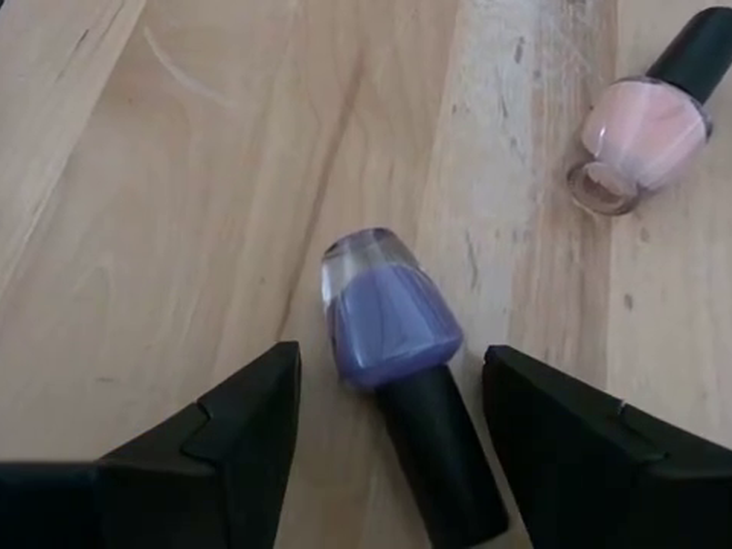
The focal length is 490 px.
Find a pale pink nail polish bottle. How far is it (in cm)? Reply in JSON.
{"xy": [647, 128], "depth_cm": 10.8}
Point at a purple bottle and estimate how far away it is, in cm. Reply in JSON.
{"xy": [430, 426], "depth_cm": 9.3}
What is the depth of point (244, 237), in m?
0.12
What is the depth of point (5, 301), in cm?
11.9
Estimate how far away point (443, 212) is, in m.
0.12
